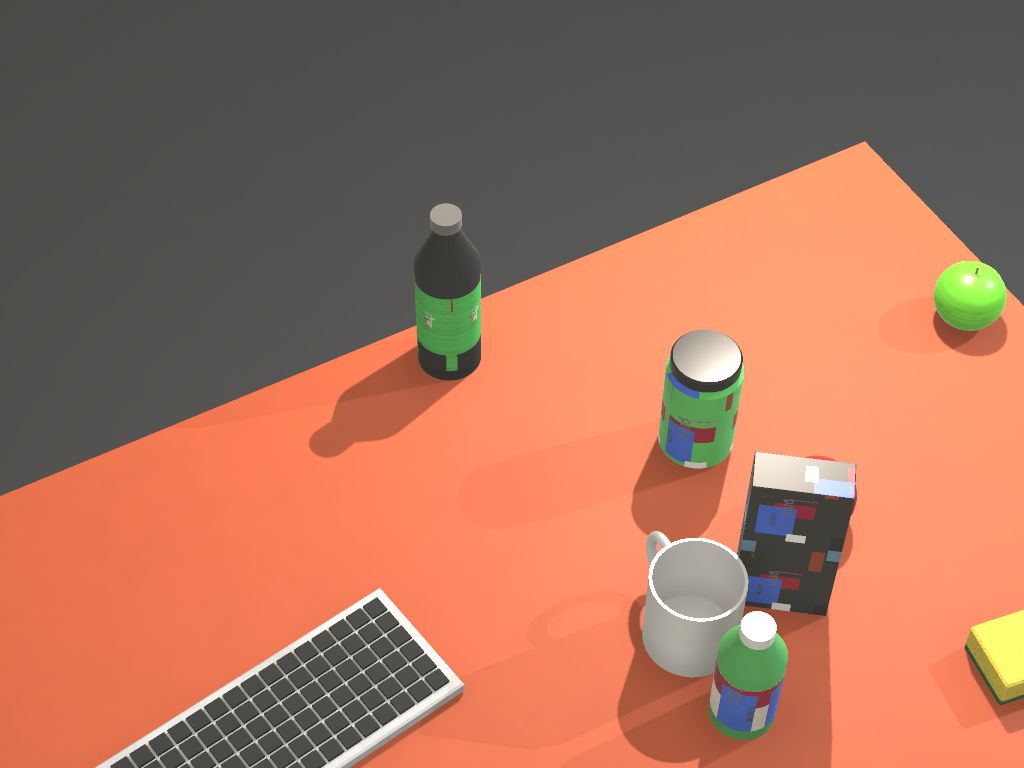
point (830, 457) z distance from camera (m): 1.90
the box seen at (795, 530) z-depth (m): 1.69
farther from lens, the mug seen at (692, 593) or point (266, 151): point (266, 151)
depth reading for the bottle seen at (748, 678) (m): 1.63
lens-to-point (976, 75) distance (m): 3.26
